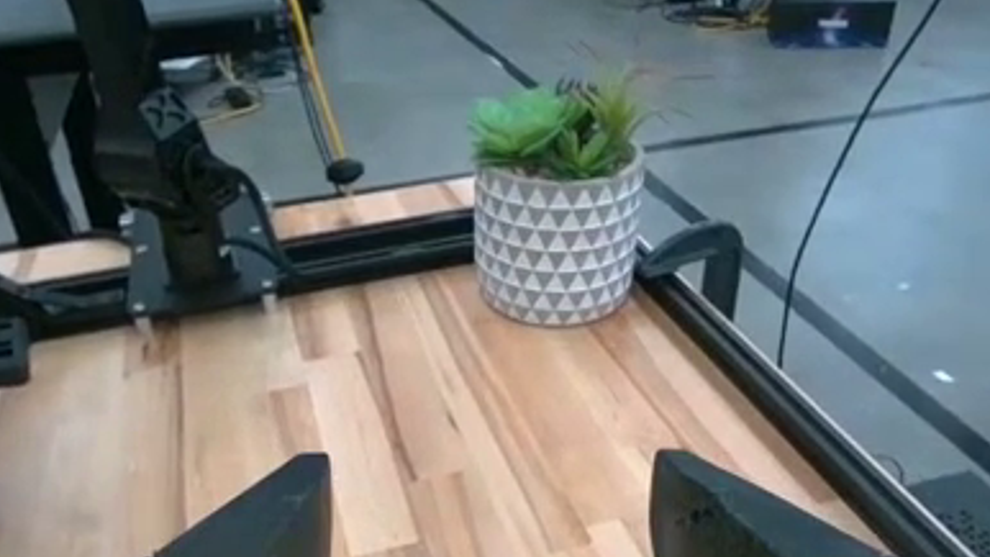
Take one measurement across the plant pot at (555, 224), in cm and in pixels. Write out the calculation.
Actual span ≈ 12.4 cm
Edges: (475, 237), (634, 237)
Span in pixels = 634 - 475 = 159 px
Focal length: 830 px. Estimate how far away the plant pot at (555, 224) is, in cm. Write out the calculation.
Depth = focal length * actual span / span in pixels = 830 * 12.4 / 159 = 64.7 cm
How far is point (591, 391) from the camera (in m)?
0.599
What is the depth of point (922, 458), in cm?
171.6
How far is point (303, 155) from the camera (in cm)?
325.3
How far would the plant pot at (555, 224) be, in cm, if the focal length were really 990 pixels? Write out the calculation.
Depth = focal length * actual span / span in pixels = 990 * 12.4 / 159 = 77.2 cm
